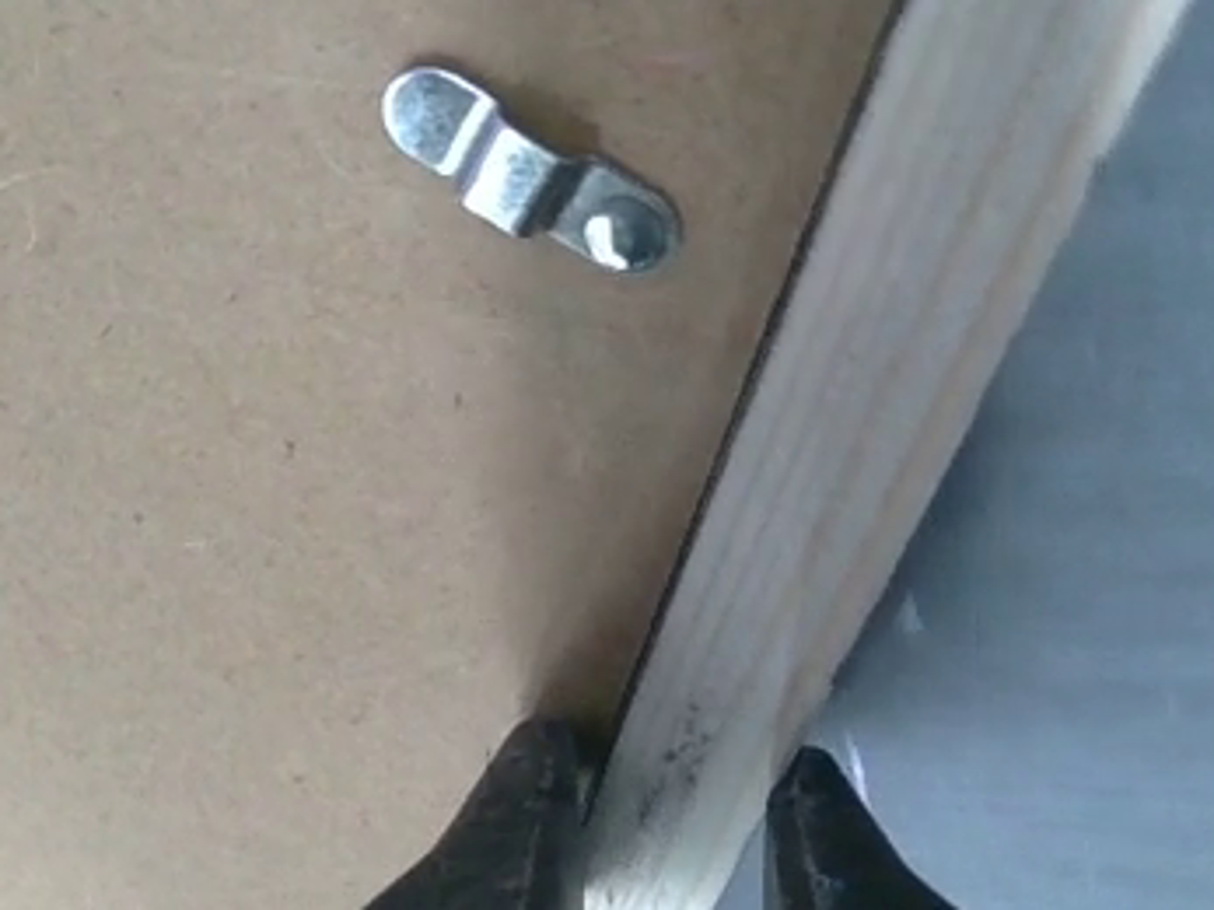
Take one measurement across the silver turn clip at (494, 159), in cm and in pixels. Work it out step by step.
True size ≈ 2.5 cm
Edge pixels: (387, 95), (663, 260)
Size in the image = √((663 − 387)² + (260 − 95)²) = 322 px
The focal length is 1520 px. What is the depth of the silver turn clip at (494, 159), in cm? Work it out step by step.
Distance = focal length × true size / size in the image = 1520 × 2.5 / 322 = 11.8 cm
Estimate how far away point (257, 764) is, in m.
0.17
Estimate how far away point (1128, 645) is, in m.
0.14
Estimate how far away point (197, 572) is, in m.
0.15
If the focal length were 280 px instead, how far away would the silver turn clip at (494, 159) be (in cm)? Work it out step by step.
Distance = focal length × true size / size in the image = 280 × 2.5 / 322 = 2.2 cm
